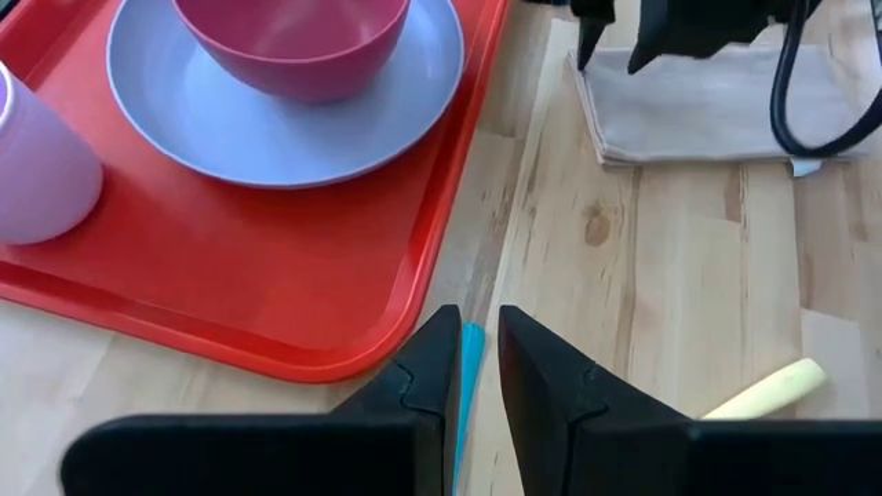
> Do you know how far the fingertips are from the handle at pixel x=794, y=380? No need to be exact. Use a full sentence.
The gap between the jaw tips and the handle at pixel x=794, y=380 is about 285 mm.
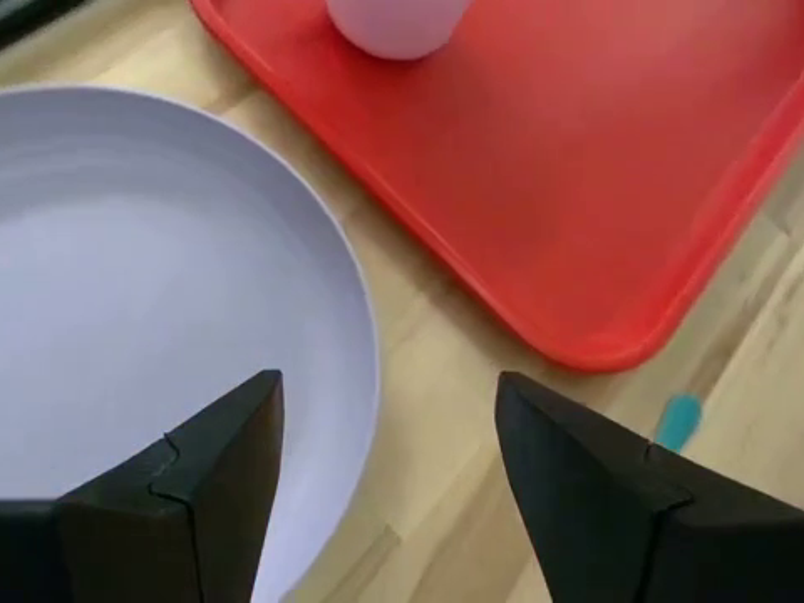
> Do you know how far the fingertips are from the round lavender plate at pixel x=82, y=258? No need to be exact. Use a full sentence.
The gap between the jaw tips and the round lavender plate is about 207 mm.
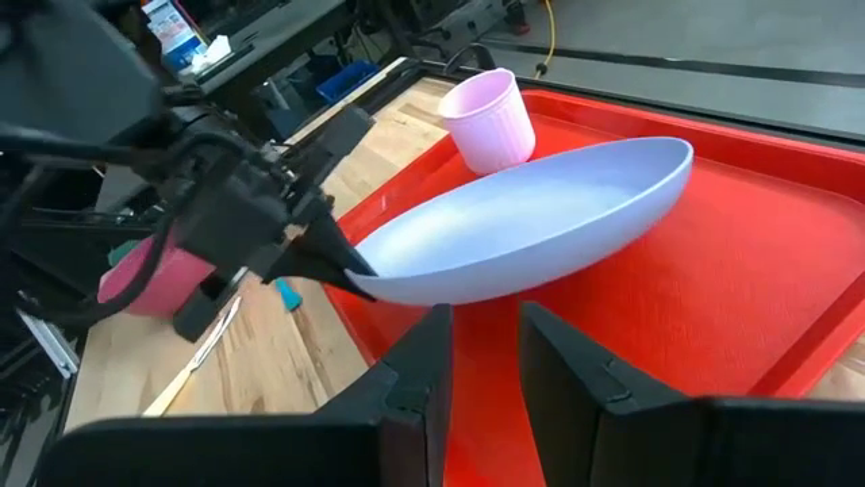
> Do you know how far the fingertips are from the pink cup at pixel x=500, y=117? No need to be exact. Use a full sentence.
The gap between the jaw tips and the pink cup at pixel x=500, y=117 is about 357 mm.
